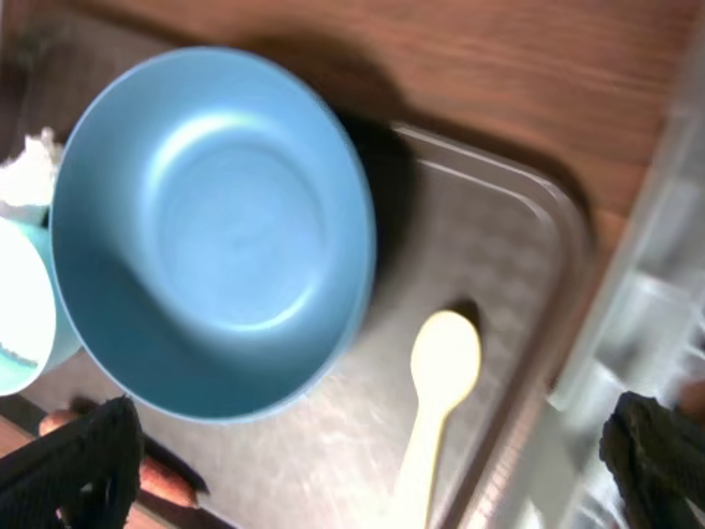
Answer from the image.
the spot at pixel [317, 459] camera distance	12 inches
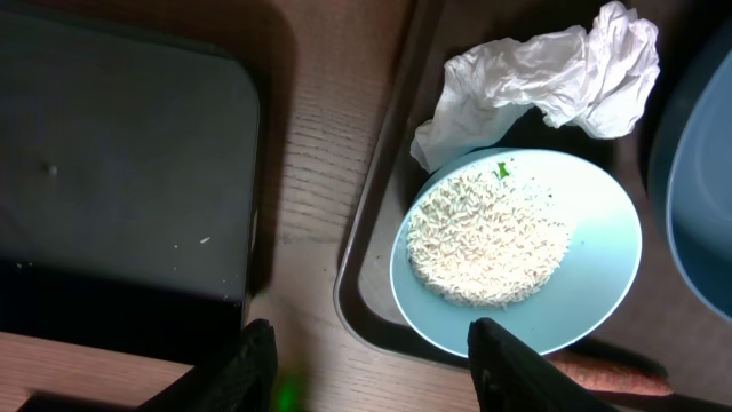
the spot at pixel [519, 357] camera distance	3 inches
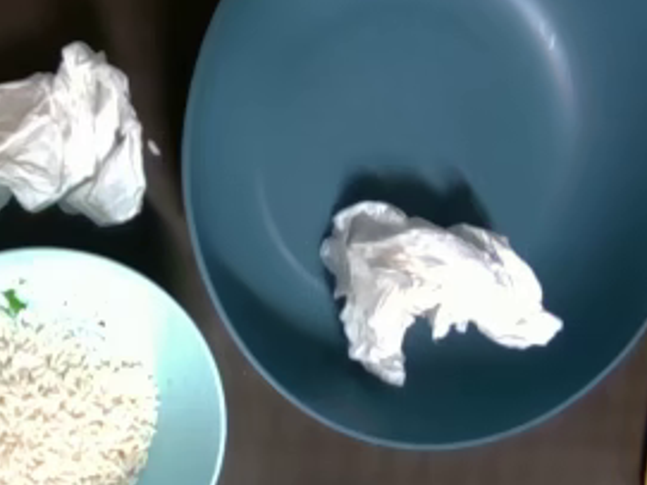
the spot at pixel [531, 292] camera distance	12 inches
